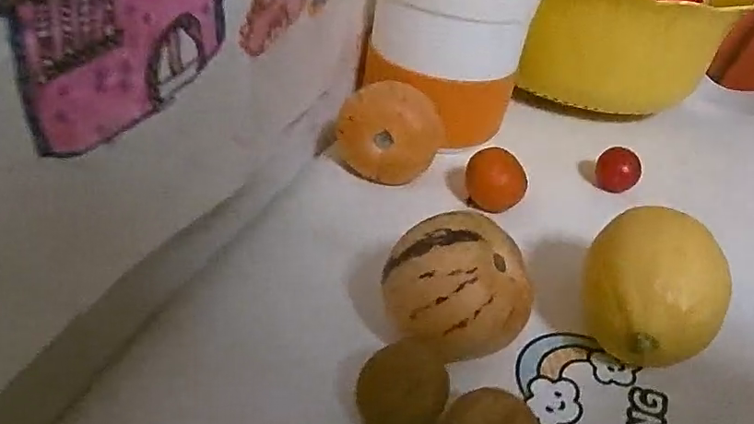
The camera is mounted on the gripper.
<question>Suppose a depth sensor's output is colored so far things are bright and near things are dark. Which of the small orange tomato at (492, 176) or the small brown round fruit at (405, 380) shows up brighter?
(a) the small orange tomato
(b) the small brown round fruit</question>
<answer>a</answer>
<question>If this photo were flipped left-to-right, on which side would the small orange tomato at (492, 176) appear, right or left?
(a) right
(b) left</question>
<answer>b</answer>
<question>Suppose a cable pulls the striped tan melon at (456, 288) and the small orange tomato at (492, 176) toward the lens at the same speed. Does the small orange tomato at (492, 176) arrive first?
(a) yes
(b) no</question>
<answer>b</answer>
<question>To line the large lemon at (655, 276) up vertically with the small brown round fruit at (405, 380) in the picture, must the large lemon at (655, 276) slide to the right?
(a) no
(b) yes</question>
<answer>a</answer>
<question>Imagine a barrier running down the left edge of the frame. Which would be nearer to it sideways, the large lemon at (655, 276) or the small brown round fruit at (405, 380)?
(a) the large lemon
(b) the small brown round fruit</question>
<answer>b</answer>
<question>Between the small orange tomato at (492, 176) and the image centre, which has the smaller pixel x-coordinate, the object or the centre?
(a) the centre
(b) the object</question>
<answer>a</answer>
